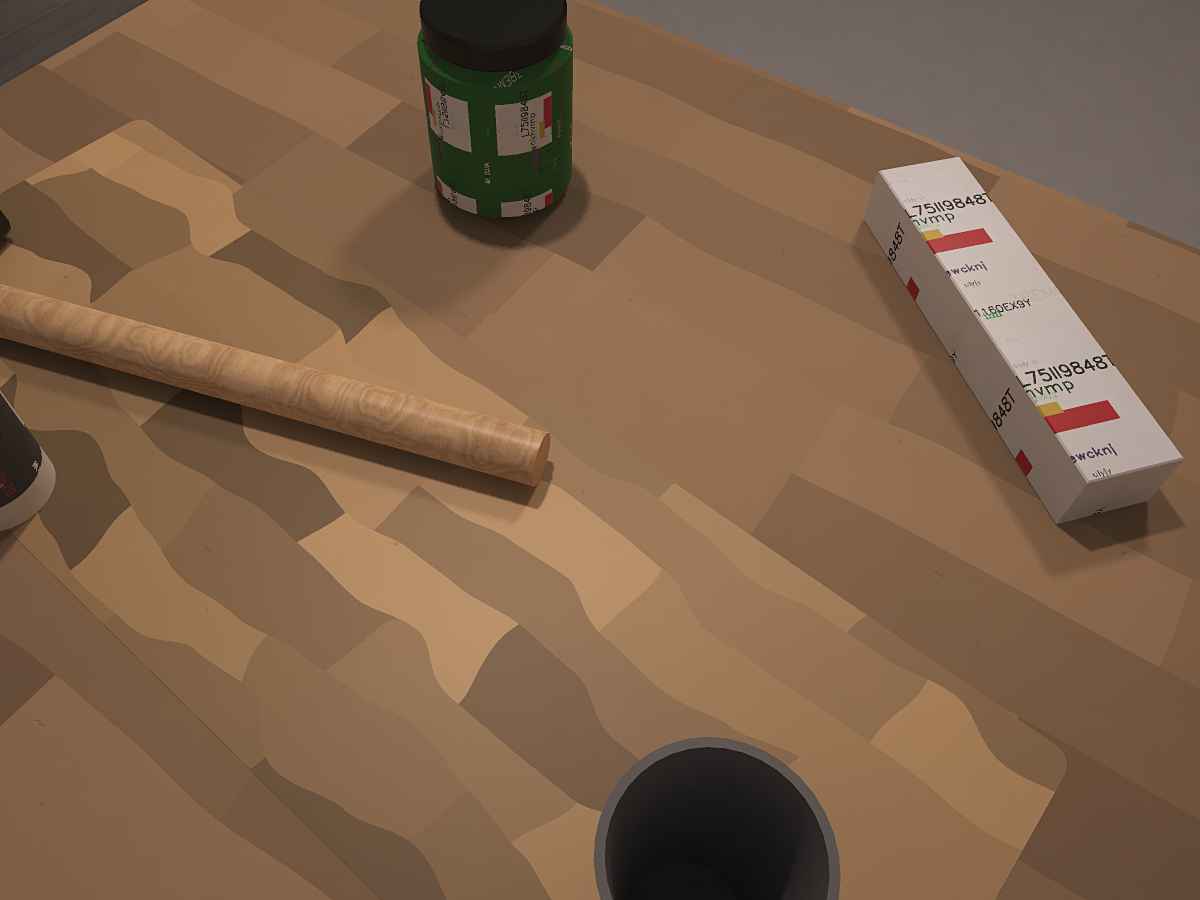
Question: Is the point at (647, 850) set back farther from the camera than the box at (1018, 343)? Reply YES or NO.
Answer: NO

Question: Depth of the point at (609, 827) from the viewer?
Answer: around 11.2 inches

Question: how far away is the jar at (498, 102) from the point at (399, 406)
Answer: around 6.3 inches

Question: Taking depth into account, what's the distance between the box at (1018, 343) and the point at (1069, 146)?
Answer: around 65.3 inches

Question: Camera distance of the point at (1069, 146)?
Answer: around 74.6 inches

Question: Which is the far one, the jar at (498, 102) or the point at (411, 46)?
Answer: the point at (411, 46)

